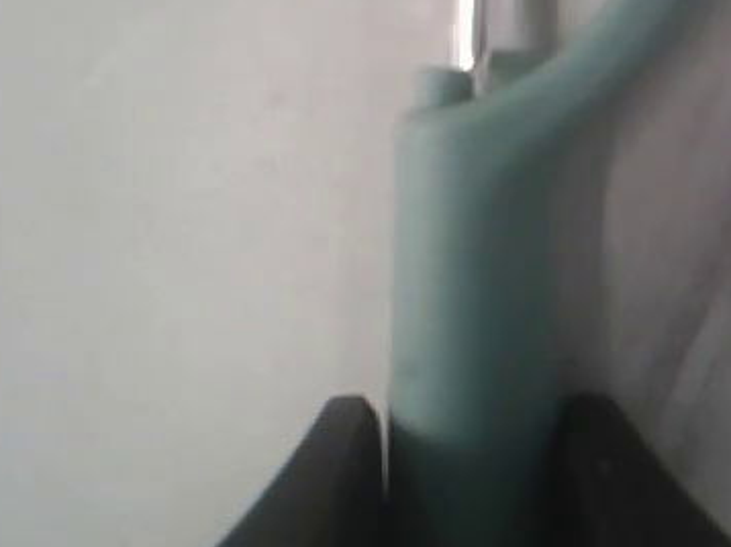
**Question:** How far do you reckon the spot at [195, 488] is from the peeler at pixel [470, 288] in millimeters?
**Answer:** 51 millimetres

**Question:** From where this photo was taken, how far away is the peeler at pixel [470, 288] in millimeters?
**Answer:** 112 millimetres

**Question:** Am I right that the spot at [162, 325] is closer to the camera than the spot at [670, 74], or not?
**Answer:** no

**Question:** whats closer to the camera the spot at [440, 390] or the spot at [5, 203]
**Answer:** the spot at [440, 390]

